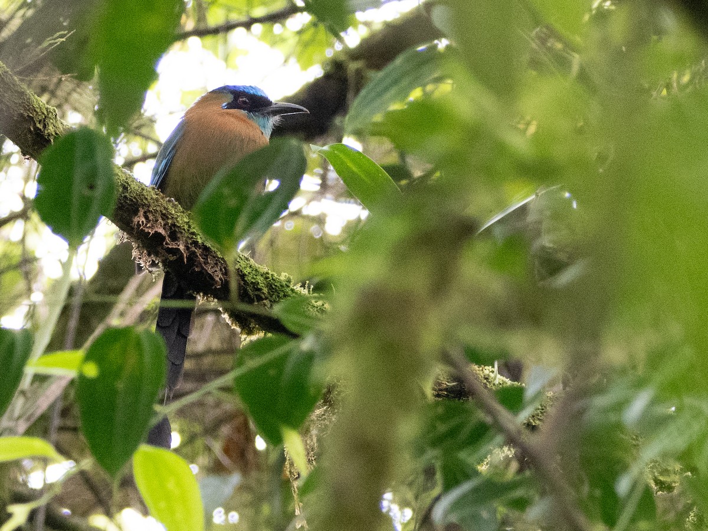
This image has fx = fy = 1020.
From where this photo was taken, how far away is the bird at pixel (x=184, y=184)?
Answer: 93.7 cm.
